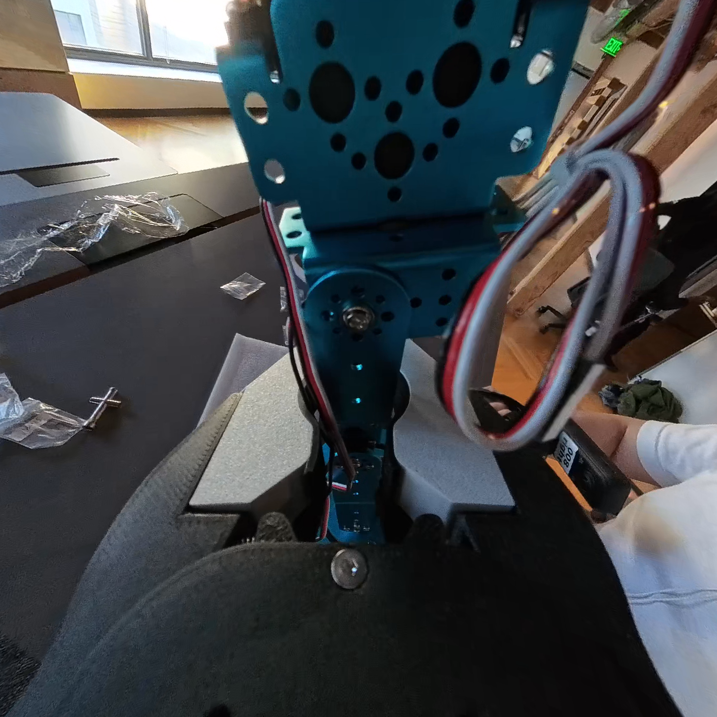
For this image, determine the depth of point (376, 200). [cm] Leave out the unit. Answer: 6.6
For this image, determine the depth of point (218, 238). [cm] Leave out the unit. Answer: 54.2
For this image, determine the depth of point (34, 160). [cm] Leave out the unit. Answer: 109.5
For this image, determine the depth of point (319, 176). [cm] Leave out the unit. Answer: 6.4
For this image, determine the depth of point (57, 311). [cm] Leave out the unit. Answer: 35.6
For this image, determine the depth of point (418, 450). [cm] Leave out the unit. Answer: 7.5
